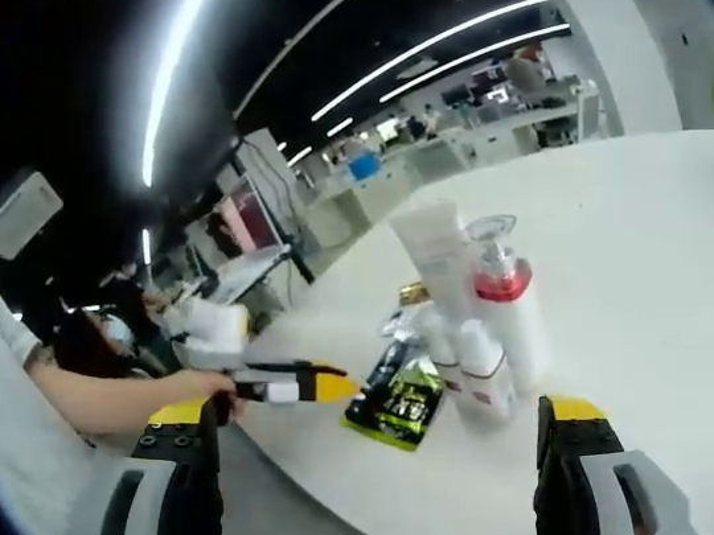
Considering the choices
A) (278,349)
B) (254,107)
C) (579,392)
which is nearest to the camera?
(579,392)

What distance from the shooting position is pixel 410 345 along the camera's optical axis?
1.195 ft

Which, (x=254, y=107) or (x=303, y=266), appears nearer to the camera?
(x=303, y=266)

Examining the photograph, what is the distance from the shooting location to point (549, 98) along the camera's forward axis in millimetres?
2049

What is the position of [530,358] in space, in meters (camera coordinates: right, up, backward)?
(0.139, -0.073, -0.185)

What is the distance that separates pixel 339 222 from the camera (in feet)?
12.333

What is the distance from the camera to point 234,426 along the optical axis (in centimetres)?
39.9

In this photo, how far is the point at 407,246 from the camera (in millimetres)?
226

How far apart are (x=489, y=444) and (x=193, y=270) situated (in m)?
1.699

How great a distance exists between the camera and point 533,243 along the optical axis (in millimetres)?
410

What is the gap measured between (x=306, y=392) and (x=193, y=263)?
60.49 inches

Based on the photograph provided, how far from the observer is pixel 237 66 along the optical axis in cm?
245.0

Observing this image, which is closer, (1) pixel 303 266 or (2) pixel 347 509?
(2) pixel 347 509

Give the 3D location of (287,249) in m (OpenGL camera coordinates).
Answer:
(-0.200, 0.054, -0.791)

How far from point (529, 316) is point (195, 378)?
0.310m

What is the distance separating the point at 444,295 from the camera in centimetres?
22.4

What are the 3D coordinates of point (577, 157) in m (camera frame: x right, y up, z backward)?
(0.684, 0.360, -0.630)

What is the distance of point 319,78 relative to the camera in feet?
12.041

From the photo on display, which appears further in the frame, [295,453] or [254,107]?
[254,107]

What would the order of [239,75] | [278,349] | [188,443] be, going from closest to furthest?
1. [188,443]
2. [278,349]
3. [239,75]

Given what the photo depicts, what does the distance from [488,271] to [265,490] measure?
0.349m

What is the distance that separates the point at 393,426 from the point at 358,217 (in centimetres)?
340.1

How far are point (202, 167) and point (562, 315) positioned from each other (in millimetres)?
907
